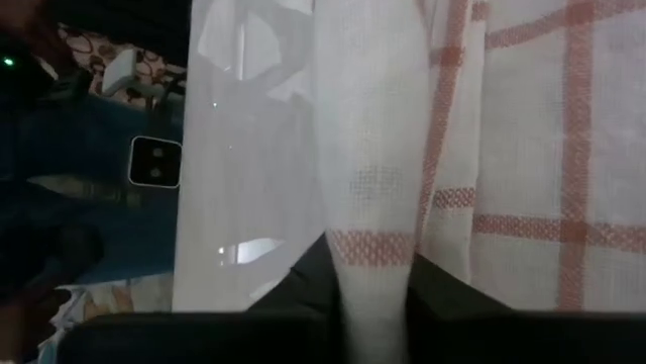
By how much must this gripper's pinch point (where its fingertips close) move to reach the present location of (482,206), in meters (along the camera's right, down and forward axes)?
(0.044, -0.011, 0.002)

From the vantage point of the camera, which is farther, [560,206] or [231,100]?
[231,100]

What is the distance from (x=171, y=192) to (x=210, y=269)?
9.4cm

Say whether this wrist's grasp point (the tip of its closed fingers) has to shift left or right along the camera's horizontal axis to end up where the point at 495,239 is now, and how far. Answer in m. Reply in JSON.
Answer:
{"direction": "right", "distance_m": 0.047}

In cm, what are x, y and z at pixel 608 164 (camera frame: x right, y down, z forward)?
(8.2, -0.6, 9.3)

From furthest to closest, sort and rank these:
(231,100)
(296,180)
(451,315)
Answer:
(231,100)
(296,180)
(451,315)

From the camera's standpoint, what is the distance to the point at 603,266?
0.302 feet

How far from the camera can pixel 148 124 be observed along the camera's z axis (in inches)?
11.74

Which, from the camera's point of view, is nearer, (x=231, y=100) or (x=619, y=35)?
(x=619, y=35)

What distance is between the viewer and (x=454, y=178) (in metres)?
0.114

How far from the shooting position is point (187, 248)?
282 millimetres

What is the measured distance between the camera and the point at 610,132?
9.4 cm

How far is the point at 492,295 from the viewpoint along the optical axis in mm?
108

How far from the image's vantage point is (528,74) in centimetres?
11.0

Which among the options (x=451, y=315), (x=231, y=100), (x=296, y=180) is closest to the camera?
(x=451, y=315)

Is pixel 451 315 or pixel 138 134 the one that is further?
pixel 138 134

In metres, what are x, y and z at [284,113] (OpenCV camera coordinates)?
(-0.025, -0.044, 0.205)

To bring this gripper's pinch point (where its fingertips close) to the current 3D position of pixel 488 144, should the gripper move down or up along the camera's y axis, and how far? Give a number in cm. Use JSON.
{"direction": "up", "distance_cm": 3.2}

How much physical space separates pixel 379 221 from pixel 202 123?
255 mm

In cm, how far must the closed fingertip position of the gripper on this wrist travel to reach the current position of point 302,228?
8.0

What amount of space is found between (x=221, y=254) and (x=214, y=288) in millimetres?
27

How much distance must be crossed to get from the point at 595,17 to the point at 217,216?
0.777 feet

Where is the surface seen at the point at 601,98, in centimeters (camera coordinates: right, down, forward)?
(8.2, -2.5, 9.6)

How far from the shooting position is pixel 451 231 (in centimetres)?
11.2

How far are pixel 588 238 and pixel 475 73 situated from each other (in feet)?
0.210

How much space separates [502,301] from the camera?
10.7cm

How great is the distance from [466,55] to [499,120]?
0.027m
